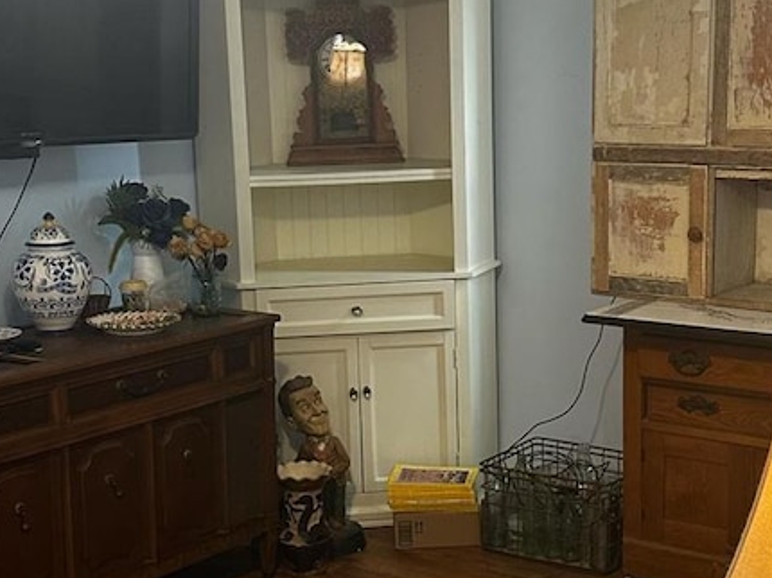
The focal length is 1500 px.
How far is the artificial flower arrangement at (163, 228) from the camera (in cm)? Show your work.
Opposite edges: (99, 227), (213, 228)
Physical size ~ 31.6 cm
Size in pixels = sqrt((213 - 99)**2 + (228 - 227)**2) = 114 px
Distance = focal length * physical size / size in pixels = 1500 * 31.6 / 114 = 415.8 cm
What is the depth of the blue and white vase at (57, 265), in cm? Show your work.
Opposite edges: (50, 213), (50, 332)
Physical size ~ 30.7 cm
Size in pixels = 332 - 213 = 119 px
Distance = focal length * physical size / size in pixels = 1500 * 30.7 / 119 = 387.0 cm
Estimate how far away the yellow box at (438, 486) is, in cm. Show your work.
Opposite edges: (386, 488), (476, 488)
Physical size ~ 26.6 cm
Size in pixels = 476 - 386 = 90 px
Distance = focal length * physical size / size in pixels = 1500 * 26.6 / 90 = 443.3 cm
